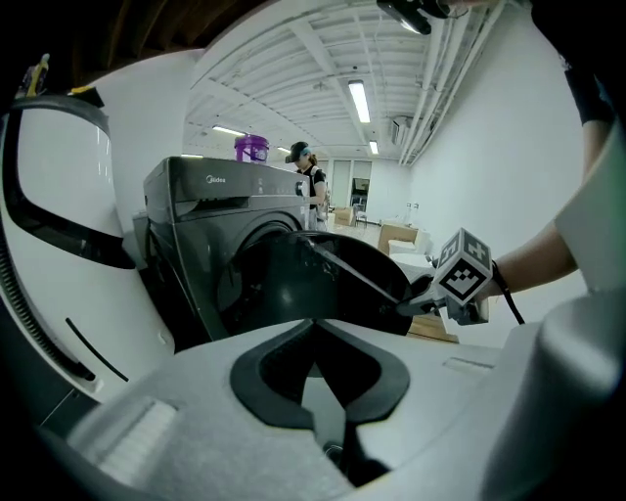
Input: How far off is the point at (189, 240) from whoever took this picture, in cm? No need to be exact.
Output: 27
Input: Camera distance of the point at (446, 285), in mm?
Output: 168
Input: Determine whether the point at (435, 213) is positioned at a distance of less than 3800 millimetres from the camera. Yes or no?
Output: Yes
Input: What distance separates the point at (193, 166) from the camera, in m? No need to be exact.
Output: 0.23
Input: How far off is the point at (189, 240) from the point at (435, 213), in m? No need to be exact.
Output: 2.83
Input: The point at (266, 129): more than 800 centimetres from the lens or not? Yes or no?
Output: No
